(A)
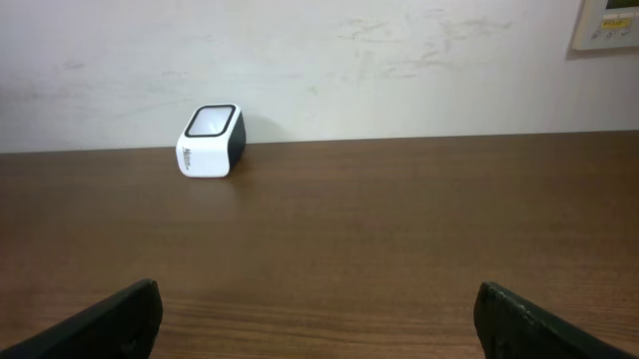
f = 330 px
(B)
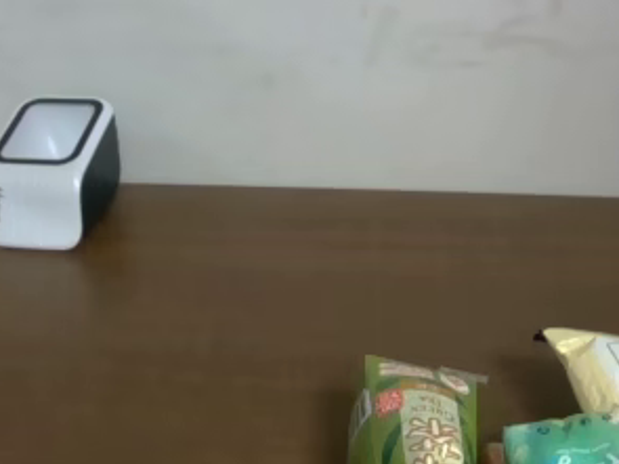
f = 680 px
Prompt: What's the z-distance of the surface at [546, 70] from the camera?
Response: Looks like 57.6 cm.

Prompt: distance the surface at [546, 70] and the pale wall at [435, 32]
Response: Looks like 9.6 cm.

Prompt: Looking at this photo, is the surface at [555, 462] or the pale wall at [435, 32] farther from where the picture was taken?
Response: Farther: the pale wall at [435, 32]

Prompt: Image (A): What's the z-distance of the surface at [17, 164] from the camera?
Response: Around 67.7 cm.

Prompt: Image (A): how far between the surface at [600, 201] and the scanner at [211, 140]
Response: Somewhere around 54.0 cm.

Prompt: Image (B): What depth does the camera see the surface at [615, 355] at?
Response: It's 33.2 cm away.

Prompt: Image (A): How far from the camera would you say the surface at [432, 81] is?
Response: The depth is 55.8 cm.

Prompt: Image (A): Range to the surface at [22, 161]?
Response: The surface at [22, 161] sits about 69.2 cm away.

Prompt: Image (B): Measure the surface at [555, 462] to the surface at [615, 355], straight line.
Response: Around 9.2 cm.

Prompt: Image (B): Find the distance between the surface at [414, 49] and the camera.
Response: About 57.6 cm from the camera.

